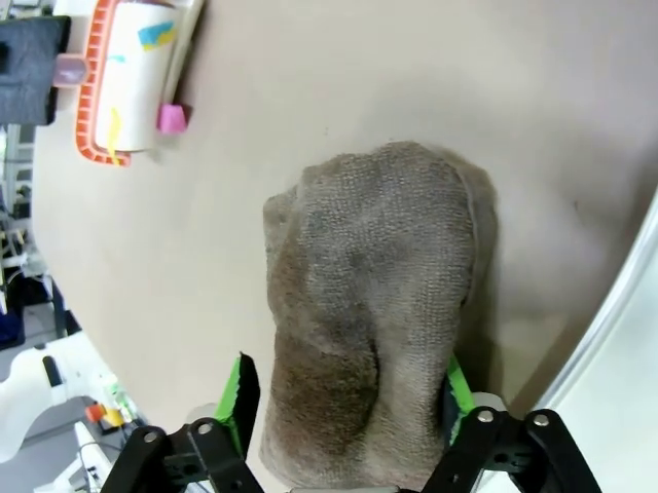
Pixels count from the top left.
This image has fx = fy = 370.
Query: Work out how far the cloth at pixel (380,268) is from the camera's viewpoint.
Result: about 13.0 cm
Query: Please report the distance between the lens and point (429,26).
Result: about 14.8 cm
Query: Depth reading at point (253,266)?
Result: about 23.1 cm
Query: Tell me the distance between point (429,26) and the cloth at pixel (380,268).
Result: about 11.6 cm
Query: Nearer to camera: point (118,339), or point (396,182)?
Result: point (396,182)
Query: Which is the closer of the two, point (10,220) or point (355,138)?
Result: point (355,138)
